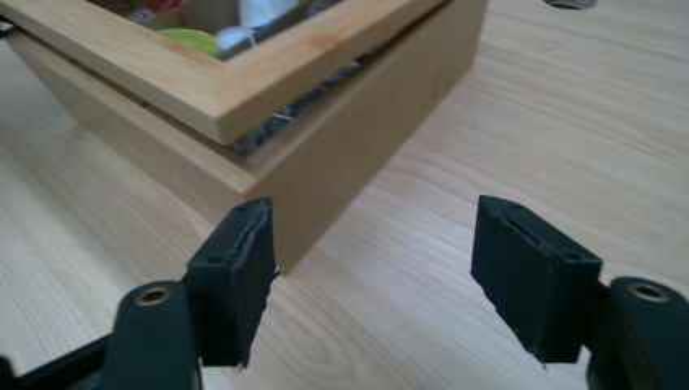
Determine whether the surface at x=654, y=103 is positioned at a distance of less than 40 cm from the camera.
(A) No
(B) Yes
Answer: (B) Yes
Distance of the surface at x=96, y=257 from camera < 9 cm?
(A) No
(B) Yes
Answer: (A) No
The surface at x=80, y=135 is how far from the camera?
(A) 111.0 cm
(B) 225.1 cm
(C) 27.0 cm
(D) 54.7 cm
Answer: (C) 27.0 cm
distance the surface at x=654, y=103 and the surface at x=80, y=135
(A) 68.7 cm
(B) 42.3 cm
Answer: (B) 42.3 cm
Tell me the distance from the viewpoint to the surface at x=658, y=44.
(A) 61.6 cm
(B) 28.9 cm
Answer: (B) 28.9 cm
